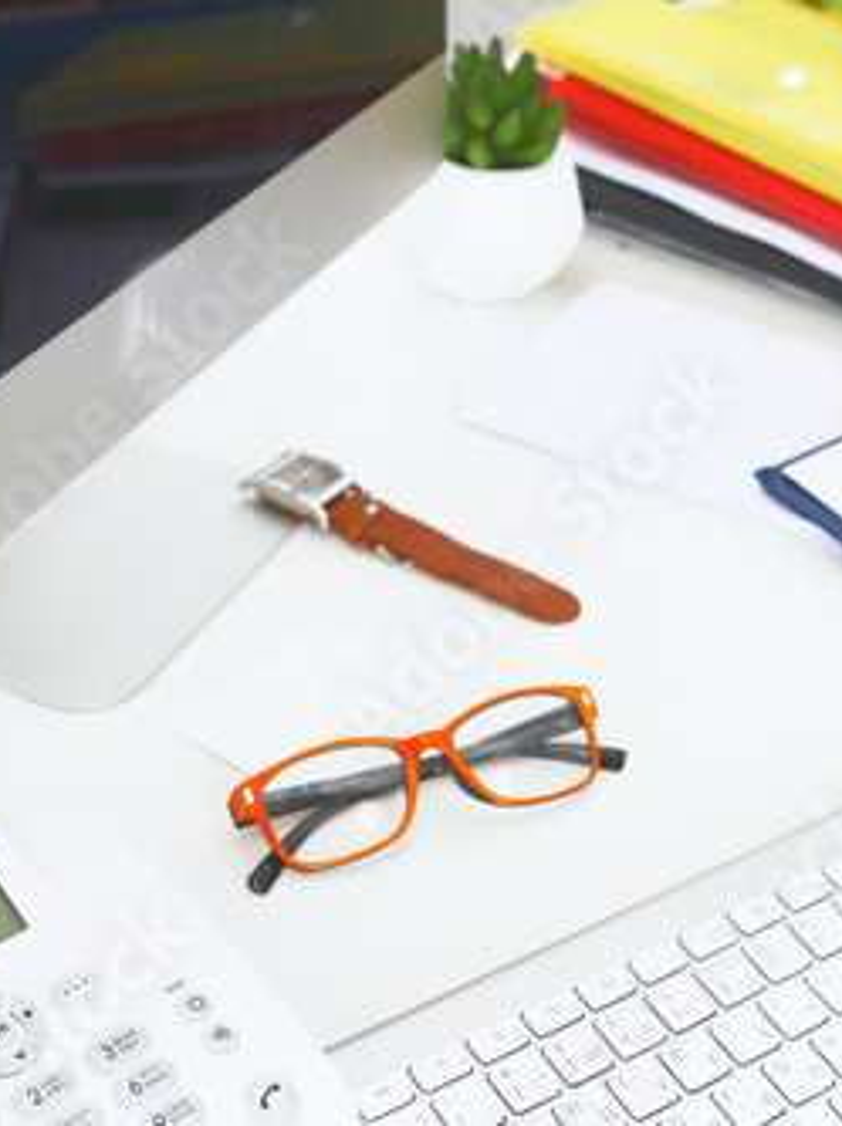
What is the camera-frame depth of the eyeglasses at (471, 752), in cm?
62.5
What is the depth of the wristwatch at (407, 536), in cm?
74.8
